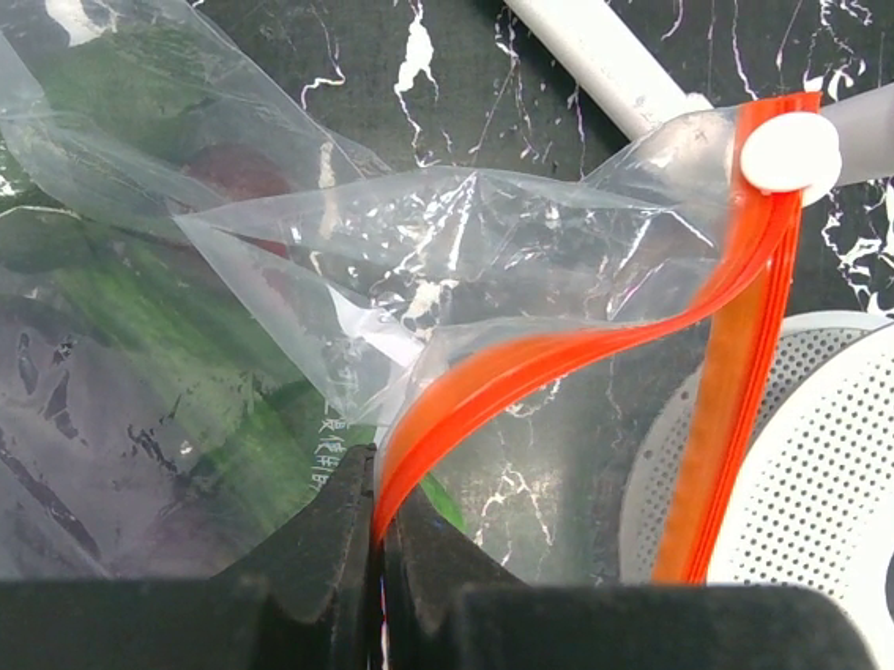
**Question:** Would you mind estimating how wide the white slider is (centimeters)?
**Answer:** 1.7 cm

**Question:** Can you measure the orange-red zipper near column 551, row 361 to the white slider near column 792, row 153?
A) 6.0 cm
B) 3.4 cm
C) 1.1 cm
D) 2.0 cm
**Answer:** A

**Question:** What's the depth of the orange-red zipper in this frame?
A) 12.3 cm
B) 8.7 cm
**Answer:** A

